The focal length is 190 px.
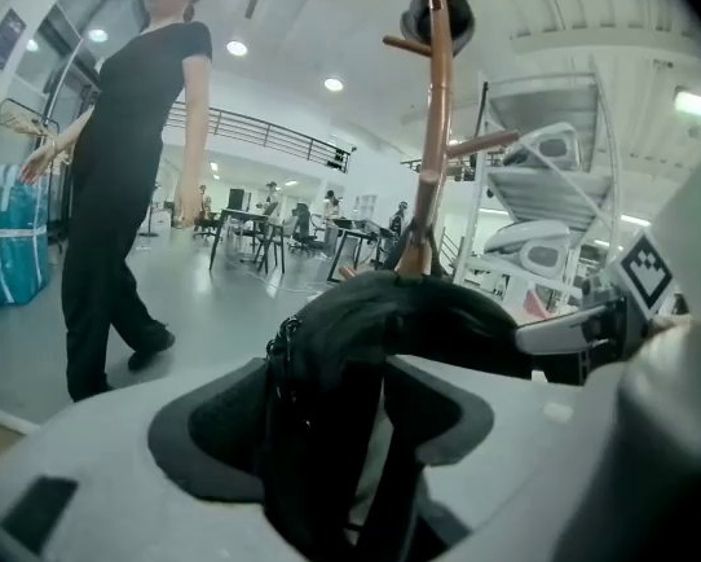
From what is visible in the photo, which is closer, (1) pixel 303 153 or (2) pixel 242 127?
(2) pixel 242 127

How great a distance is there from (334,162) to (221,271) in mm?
5329

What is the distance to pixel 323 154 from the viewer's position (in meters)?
5.42

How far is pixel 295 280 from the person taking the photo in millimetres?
2341

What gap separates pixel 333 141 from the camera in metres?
5.38

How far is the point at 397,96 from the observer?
407.2 cm

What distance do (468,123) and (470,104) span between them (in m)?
0.47

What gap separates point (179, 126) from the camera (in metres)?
2.92

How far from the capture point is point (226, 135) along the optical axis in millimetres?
3770

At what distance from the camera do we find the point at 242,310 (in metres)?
1.40

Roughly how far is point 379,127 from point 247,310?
23.765ft

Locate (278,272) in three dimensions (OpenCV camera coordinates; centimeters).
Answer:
(-95.3, -10.5, 248.0)

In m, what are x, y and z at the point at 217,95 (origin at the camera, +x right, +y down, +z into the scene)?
(-3.379, -4.887, 3.087)

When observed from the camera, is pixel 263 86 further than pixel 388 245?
Yes

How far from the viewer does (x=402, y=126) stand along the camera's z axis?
17.766 ft

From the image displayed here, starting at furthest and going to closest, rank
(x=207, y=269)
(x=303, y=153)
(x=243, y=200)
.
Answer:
1. (x=303, y=153)
2. (x=243, y=200)
3. (x=207, y=269)

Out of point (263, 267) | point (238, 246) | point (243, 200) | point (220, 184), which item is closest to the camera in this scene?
point (263, 267)

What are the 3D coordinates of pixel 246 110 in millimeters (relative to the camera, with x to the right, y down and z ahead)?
(-2738, -4636, 3702)

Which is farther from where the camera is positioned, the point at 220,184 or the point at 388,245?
the point at 220,184

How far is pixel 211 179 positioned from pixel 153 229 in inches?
85.69

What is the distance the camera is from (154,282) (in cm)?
134.2

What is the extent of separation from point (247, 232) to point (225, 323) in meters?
1.77

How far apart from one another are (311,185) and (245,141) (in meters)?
2.38
